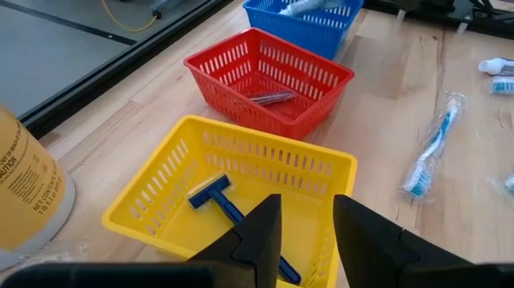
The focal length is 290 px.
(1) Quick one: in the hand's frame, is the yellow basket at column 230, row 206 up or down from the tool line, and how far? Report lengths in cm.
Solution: You'd move 6.1cm down.
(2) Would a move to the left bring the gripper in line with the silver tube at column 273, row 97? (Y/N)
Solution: Y.
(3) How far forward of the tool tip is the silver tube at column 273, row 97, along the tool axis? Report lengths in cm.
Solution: 25.2cm or so.
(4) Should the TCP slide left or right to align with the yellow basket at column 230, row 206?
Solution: Easy: left.
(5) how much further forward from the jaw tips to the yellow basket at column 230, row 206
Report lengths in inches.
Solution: It's 4.4in.
